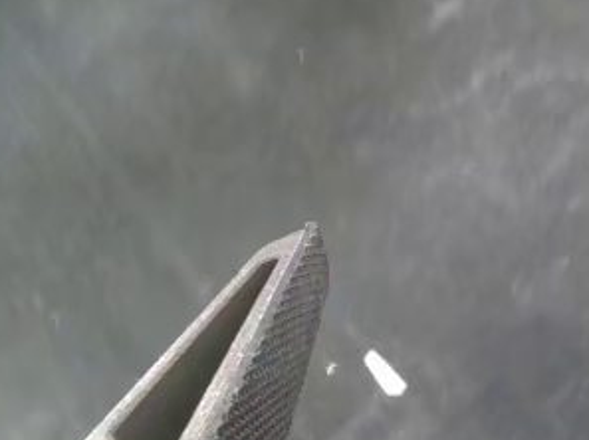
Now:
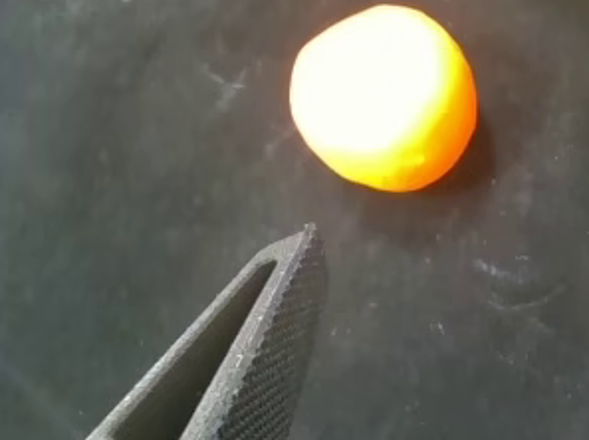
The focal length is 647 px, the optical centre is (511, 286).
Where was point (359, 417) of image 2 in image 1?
[530, 381]
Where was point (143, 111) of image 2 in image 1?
[351, 19]
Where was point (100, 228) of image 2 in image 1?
[288, 131]
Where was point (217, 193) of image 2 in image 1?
[414, 115]
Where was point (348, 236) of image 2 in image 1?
[549, 185]
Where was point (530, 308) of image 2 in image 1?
out of view
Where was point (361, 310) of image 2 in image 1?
[551, 267]
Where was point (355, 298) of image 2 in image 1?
[547, 253]
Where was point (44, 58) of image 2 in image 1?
out of view
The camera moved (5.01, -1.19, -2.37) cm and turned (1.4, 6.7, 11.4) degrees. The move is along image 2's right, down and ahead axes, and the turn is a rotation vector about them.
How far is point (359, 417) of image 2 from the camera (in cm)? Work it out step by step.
Match in image 1: (530, 381)
Lens distortion: small
Corrected for the turn = (530, 381) rotated by (-1.4, -6.7, -11.4) degrees = (475, 399)
Shift in x = 475 - 359 = 116 px
Pixels from centre = 475 - 511 = -36 px
Depth = (focal length * move right - pixels from centre * move ahead) / shift = (647 * 5.01 - (-36) * (-2.37)) / 116 = (3241.47 - 85.32) / 116 = 3156.15 / 116 = 27.2 cm
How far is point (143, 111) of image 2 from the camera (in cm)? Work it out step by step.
Match in image 1: (351, 19)
Lens distortion: small
Corrected for the turn = (351, 19) rotated by (-1.4, -6.7, -11.4) degrees = (220, 72)
Shift in x = 220 - 143 = 77 px
Pixels from centre = 220 - 511 = -291 px
Depth = (focal length * move right - pixels from centre * move ahead) / shift = (647 * 5.01 - (-291) * (-2.37)) / 77 = (3241.47 - 689.67) / 77 = 2551.8 / 77 = 33.1 cm
